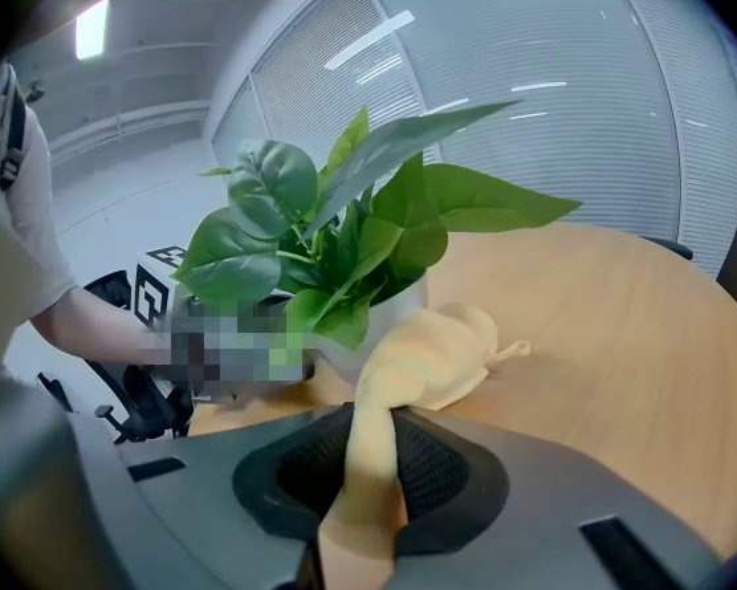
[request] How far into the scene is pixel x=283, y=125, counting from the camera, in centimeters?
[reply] 111.8 centimeters.
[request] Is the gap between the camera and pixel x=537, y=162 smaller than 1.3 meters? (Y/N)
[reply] Y.
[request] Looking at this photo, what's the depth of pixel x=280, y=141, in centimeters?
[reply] 120.0 centimeters.
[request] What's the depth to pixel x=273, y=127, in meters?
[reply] 1.170 meters.
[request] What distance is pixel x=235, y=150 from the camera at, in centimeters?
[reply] 150.9 centimeters.
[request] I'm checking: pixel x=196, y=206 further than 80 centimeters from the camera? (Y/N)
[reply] Y.
